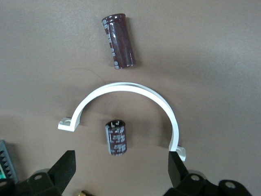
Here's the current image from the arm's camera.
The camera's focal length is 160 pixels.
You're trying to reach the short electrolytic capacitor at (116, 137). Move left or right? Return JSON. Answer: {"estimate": "left"}
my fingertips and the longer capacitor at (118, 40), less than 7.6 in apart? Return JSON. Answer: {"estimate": true}
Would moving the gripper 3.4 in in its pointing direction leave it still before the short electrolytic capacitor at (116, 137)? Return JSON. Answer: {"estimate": false}
